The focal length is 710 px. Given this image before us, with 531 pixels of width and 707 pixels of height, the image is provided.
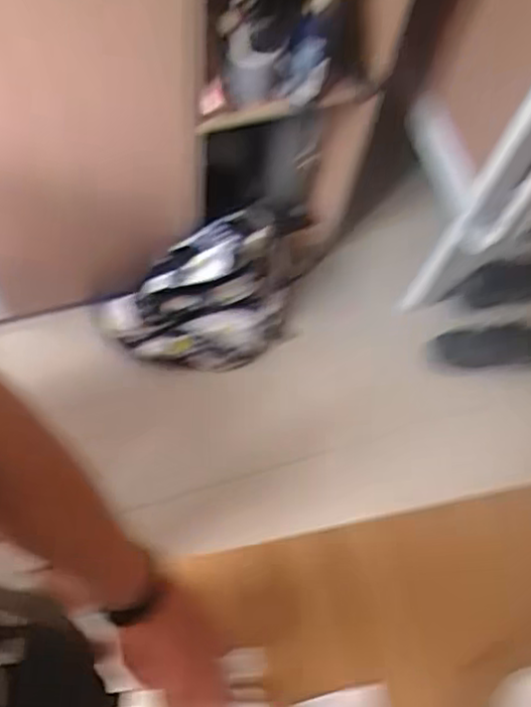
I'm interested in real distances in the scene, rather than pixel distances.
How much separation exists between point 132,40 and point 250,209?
522 mm

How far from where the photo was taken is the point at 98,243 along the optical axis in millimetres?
1590

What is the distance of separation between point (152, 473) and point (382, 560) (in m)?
1.00

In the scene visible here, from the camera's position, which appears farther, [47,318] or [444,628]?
[47,318]

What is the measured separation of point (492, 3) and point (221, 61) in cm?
56.0

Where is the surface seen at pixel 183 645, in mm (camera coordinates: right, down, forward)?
(-82, 290, 695)

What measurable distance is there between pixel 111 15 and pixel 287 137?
64.9cm

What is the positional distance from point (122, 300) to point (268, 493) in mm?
537

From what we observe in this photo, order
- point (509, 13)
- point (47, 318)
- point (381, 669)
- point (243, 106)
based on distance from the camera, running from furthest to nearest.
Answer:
1. point (47, 318)
2. point (509, 13)
3. point (243, 106)
4. point (381, 669)

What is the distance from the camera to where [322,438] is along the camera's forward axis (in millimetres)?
1711

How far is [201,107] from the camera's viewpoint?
3.926 feet

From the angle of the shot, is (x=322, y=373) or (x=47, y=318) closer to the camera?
(x=47, y=318)

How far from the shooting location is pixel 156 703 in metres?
0.67

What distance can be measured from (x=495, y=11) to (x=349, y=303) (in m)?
0.70

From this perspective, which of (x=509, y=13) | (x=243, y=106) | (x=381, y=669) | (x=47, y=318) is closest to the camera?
(x=381, y=669)

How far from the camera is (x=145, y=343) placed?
1.61m

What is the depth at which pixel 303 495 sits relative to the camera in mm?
1642

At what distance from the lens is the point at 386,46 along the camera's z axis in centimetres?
129.5

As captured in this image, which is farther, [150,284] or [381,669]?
[150,284]

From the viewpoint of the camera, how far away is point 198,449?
5.633 feet

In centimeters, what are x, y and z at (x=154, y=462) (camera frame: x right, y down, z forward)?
(-27.1, 26.6, 169.9)

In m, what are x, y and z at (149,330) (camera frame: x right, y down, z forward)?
(-0.267, -0.051, 1.605)

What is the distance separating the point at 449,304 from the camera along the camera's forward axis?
1.82 m
